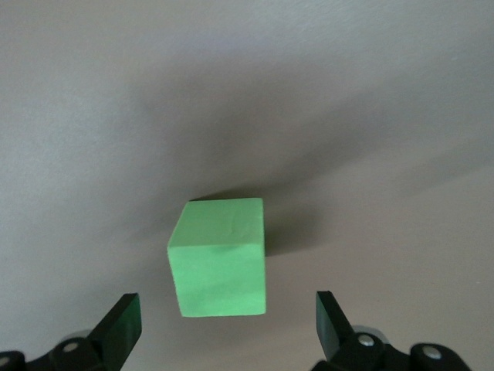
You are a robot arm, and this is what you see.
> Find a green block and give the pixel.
(220, 255)
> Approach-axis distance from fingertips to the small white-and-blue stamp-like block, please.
I don't see a small white-and-blue stamp-like block.
